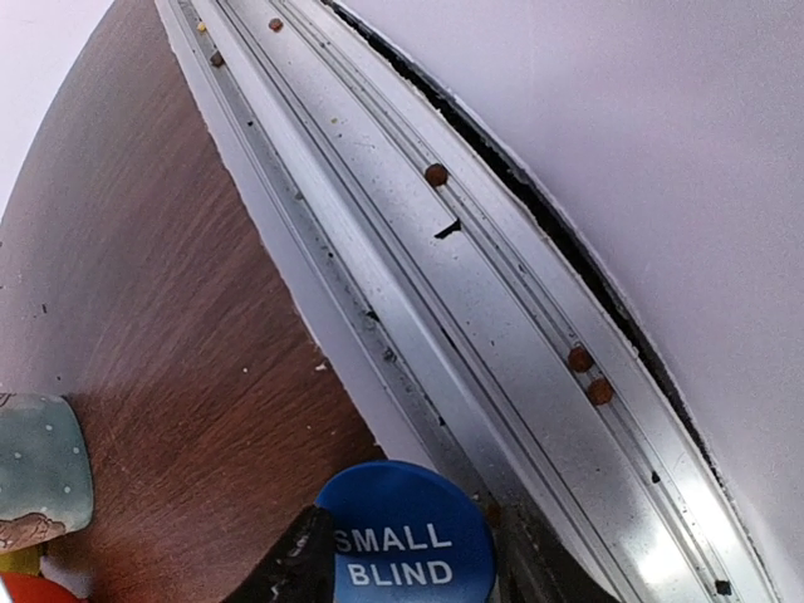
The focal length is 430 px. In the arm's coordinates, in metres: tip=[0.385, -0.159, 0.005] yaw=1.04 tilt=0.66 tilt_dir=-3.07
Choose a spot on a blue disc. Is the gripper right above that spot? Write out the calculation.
Blue disc: at (408, 529)
Going straight down, the gripper lands at: (414, 527)
Gap right in the image ≈ 0.005 m
Gap up in the image ≈ 0.005 m
Image right, in the arm's axes = (cos(yaw), sin(yaw)) = (cos(1.04), sin(1.04)) = (0.506, 0.862)
Image up, in the arm's axes = (-sin(yaw), cos(yaw)) = (-0.862, 0.506)
Move = gap right × image right + gap up × image up = 0.005 × (0.506, 0.862) + 0.005 × (-0.862, 0.506) = (-0.002, 0.007) m
New position = tip + move = (0.385, -0.159) + (-0.002, 0.007) = (0.383, -0.152) m
Distance to move = √((-0.002)² + 0.007²) = 0.007 m
Lined up (within 0.02 m)? 0.007 < 0.02, so yes
